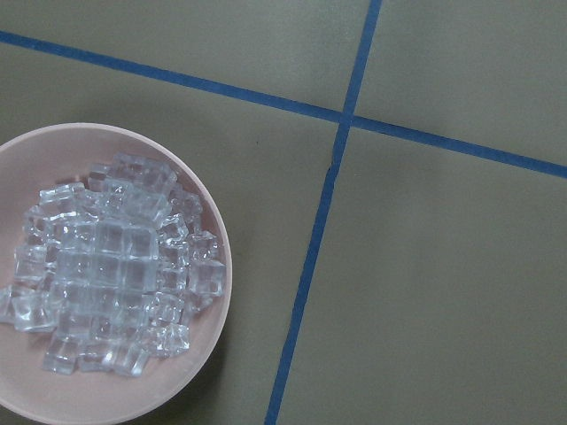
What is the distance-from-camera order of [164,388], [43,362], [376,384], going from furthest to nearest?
[376,384] → [43,362] → [164,388]

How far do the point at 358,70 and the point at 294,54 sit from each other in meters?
0.059

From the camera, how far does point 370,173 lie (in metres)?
0.366

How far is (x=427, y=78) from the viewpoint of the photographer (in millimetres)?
365

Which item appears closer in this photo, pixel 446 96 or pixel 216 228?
pixel 216 228

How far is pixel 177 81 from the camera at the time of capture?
0.368 meters

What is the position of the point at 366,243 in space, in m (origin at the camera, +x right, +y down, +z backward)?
(0.073, 0.028, -0.365)

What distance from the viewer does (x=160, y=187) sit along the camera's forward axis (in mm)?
312

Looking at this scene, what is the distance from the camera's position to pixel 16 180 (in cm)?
30.2

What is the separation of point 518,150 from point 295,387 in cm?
28.9

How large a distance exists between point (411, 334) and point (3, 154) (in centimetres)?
34.7

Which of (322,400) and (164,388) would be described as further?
(322,400)

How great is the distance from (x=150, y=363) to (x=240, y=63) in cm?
26.5

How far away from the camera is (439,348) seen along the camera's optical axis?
363 millimetres

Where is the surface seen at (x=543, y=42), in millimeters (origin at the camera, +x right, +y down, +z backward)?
(231, -151, -364)

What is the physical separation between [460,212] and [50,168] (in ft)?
1.120

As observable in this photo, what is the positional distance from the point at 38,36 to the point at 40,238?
0.190m

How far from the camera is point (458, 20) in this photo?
36.5 centimetres

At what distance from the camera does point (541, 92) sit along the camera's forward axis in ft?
1.193

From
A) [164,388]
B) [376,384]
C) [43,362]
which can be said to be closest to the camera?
[164,388]

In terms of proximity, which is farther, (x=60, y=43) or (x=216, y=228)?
(x=60, y=43)

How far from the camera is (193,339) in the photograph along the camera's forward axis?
315 mm

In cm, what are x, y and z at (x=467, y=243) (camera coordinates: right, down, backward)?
(16.2, 2.8, -36.4)
